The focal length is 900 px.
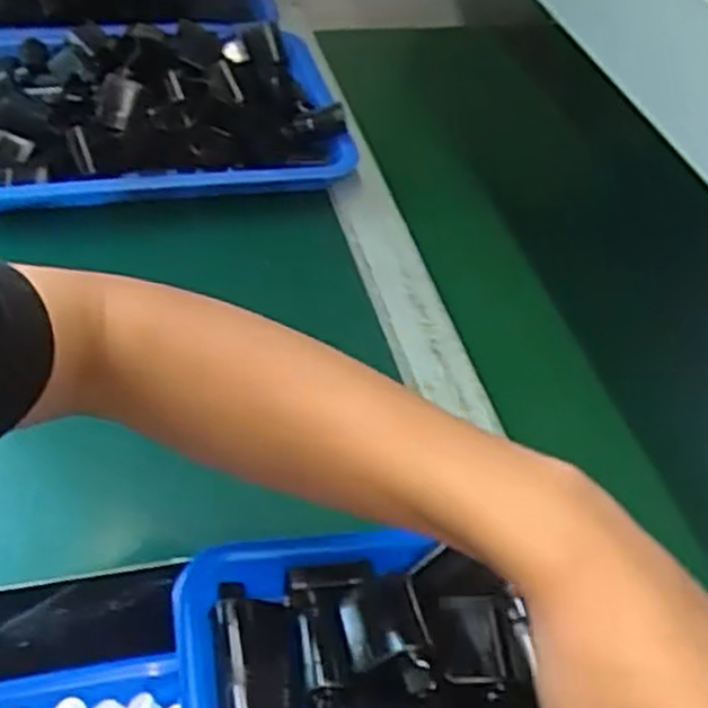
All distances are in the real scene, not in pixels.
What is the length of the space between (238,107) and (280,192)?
90mm

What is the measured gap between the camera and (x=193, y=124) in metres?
0.761

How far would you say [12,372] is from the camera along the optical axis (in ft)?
1.163

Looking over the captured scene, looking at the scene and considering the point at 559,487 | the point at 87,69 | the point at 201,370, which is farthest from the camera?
the point at 87,69

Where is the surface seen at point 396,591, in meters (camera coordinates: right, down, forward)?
(0.020, 0.111, 0.424)

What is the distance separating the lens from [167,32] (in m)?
0.862

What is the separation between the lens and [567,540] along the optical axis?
31.3cm

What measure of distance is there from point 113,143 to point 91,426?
0.962 feet

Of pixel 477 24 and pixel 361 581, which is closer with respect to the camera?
pixel 361 581

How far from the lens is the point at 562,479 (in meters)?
0.333

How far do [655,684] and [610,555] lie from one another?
43mm

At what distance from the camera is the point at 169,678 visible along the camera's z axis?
42.5 cm

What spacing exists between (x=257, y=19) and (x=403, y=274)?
36.4cm

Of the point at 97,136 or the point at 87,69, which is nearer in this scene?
the point at 97,136

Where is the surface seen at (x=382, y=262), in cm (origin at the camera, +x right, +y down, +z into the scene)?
(2.3, -7.4, 72.7)

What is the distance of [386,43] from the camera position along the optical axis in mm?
1096

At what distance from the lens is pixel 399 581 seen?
0.425m

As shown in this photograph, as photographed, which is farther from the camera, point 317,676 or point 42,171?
point 42,171

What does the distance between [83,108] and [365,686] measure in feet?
1.791

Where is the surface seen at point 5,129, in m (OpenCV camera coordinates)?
(-0.294, -0.190, 0.745)

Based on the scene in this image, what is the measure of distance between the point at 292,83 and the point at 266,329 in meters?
0.557

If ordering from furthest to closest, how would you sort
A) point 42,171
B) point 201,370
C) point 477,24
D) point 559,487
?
point 477,24, point 42,171, point 201,370, point 559,487

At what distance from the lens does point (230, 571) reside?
43.9 centimetres
